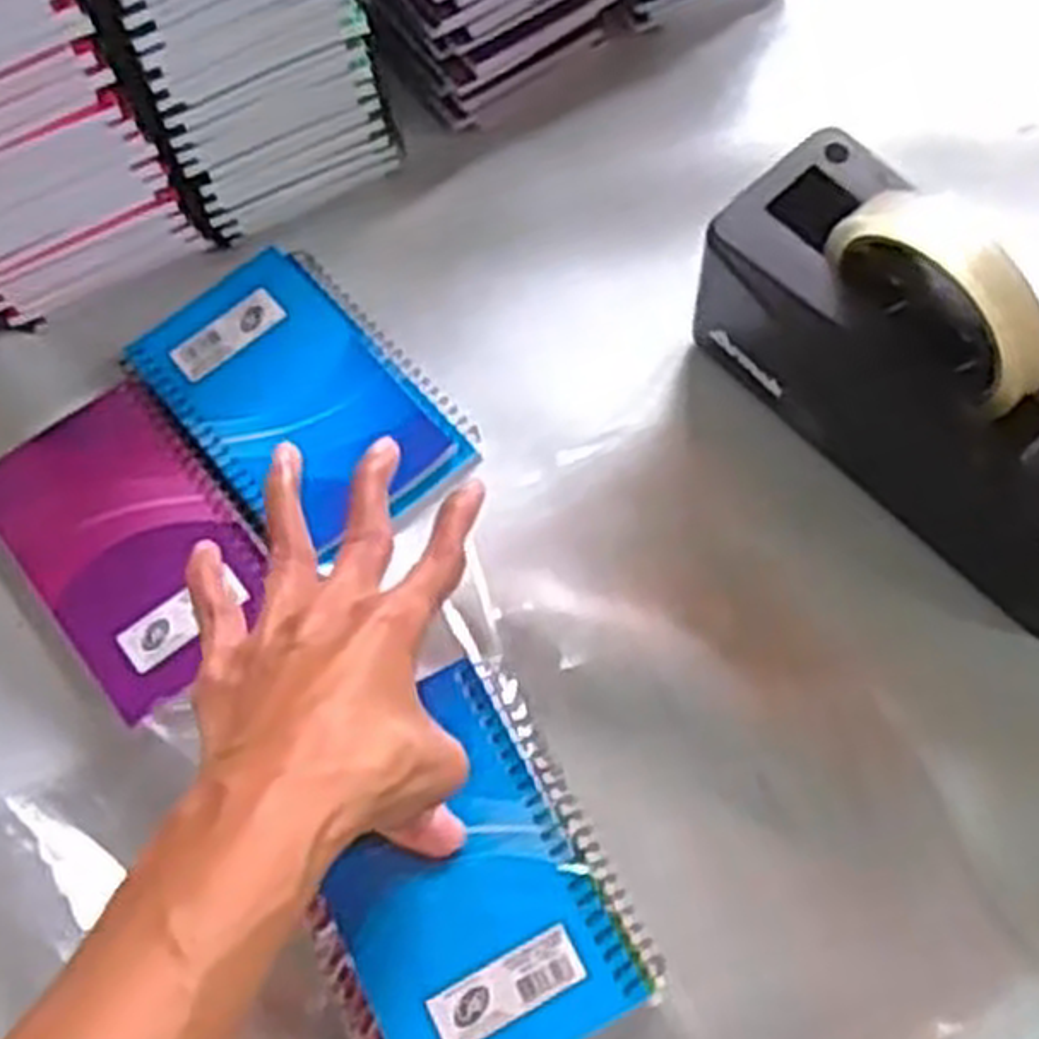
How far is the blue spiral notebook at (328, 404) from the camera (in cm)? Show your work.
Opposite edges: (215, 282), (404, 522)
Actual span: about 13.3 cm
Span in pixels = sqrt((404 - 215)^2 + (522 - 282)^2) = 305 px
Focal length: about 1340 px
Distance = focal length * actual span / span in pixels = 1340 * 13.3 / 305 = 58.4 cm
